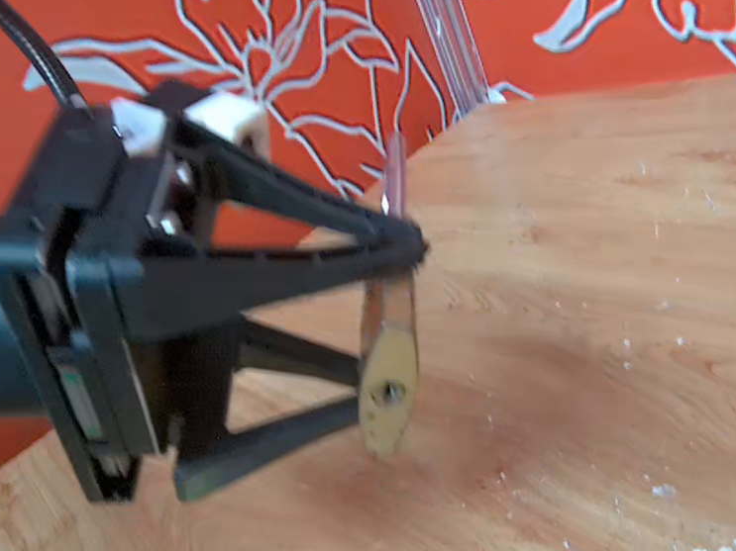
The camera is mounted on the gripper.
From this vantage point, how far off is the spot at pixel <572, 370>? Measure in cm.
approx. 34.5 cm
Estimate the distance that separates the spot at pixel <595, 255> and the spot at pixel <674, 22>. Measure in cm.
approx. 31.3 cm
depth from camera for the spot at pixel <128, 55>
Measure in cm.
approx. 65.6 cm
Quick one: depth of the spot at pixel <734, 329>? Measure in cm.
approx. 31.3 cm
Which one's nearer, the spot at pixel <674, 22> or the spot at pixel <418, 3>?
the spot at pixel <674, 22>
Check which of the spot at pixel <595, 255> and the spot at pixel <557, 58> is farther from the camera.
the spot at pixel <557, 58>
